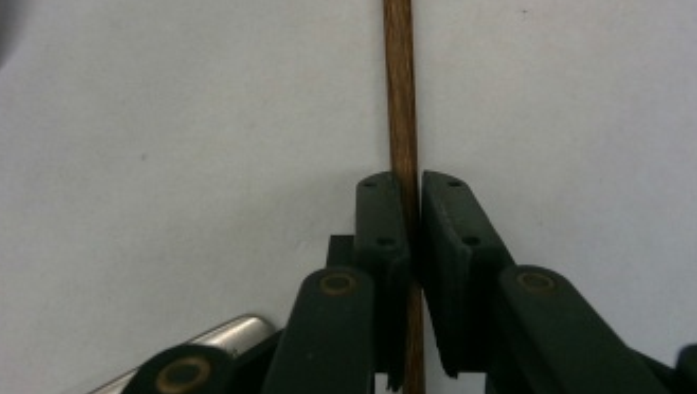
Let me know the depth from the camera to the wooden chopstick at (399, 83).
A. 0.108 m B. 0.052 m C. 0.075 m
A. 0.108 m
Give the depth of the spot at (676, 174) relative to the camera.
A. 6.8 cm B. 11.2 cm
B. 11.2 cm
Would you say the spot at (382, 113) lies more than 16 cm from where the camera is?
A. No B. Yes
A. No
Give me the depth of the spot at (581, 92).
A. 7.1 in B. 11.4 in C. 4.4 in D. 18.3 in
C. 4.4 in
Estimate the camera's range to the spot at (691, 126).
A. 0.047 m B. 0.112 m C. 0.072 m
B. 0.112 m
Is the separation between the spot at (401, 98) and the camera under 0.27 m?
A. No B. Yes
B. Yes
